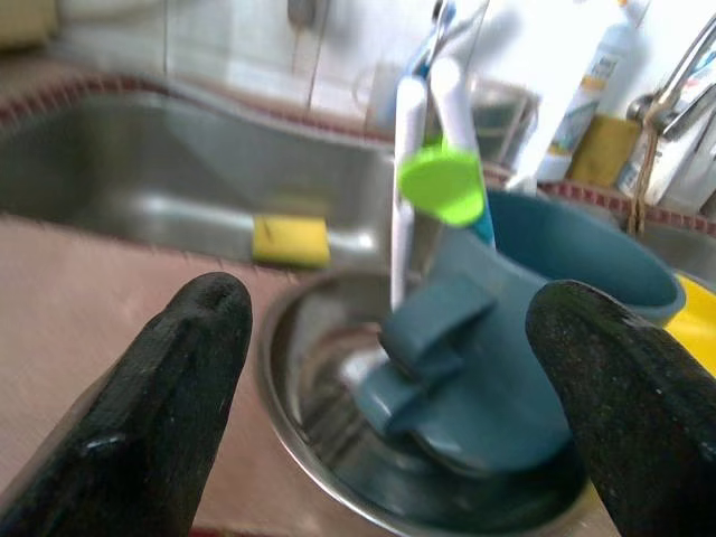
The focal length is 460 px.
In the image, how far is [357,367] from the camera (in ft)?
0.685

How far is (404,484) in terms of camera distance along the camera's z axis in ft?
0.565

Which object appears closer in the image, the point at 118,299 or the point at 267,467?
the point at 267,467

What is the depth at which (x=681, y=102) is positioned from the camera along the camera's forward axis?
577 mm

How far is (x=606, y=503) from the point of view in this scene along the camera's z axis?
75 millimetres

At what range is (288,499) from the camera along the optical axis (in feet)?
0.512

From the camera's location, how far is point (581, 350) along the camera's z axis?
0.273 feet

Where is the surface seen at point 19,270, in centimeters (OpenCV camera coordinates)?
(-16.5, 0.2, 21.5)

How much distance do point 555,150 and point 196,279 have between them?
1.807 feet

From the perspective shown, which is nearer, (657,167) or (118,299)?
(118,299)

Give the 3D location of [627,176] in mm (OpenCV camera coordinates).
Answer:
(386, -131, 645)

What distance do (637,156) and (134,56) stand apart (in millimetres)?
694

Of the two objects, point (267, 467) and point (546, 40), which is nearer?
point (267, 467)

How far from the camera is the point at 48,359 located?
0.178m

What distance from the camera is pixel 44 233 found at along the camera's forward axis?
0.243m

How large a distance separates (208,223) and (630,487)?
56.8 centimetres

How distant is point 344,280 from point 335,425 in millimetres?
72
